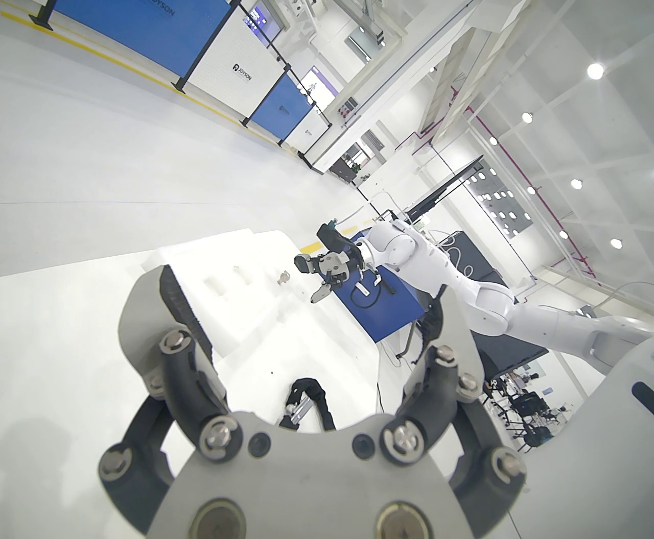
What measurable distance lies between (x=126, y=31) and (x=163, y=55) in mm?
431

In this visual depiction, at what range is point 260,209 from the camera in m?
2.51

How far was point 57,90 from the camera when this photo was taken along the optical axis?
1.30m

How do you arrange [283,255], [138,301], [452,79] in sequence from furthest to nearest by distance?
[452,79] > [283,255] > [138,301]

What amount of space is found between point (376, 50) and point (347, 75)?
32.21 inches

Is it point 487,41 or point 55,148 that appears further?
point 487,41

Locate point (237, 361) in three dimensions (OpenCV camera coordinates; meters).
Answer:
(-0.127, 0.147, 0.408)

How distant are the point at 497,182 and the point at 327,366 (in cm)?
837.4

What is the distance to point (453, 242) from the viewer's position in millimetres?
3855

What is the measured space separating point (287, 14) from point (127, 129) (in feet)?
17.20

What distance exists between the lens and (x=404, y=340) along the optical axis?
3522 mm

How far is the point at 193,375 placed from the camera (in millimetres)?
75

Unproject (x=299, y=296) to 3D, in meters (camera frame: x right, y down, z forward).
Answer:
(-0.040, 0.066, 0.721)

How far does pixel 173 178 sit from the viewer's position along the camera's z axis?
1.69 meters

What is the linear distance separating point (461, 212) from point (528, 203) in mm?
1846

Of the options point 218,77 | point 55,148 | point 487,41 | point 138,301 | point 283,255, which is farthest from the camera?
point 487,41

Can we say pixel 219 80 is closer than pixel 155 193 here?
No

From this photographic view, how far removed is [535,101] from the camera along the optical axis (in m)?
4.85

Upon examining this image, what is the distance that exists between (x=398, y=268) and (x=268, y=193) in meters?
2.67

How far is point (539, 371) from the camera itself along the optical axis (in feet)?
18.56

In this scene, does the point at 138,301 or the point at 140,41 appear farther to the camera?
the point at 140,41

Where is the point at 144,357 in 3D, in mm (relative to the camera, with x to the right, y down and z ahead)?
(-58, 29, 82)

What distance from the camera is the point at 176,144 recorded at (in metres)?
1.99
